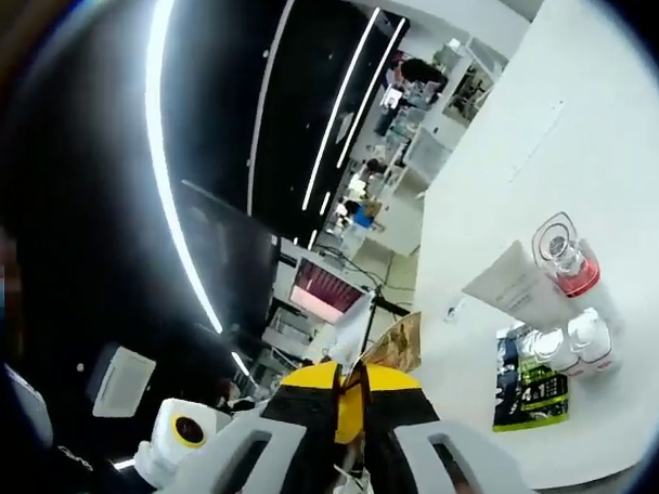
> checking depth order, the spot at pixel <357, 219> or the spot at pixel <501, 418> nearer the camera?
Closer: the spot at pixel <501, 418>
> 1 meter — is the spot at pixel <405, 268> closer than that to the camera?
no
> What distance is the spot at pixel <513, 389> from the camera at? (Unit: meters) A rough figure will do.
Around 0.2 meters.
> i need the depth for the spot at pixel <263, 100>
(Unit: meters) A rough figure will do.
Maybe 2.5 meters.
> For this photo, is the spot at pixel <201, 105> or the spot at pixel <299, 140> closer to the camera?
Going with the spot at pixel <201, 105>.
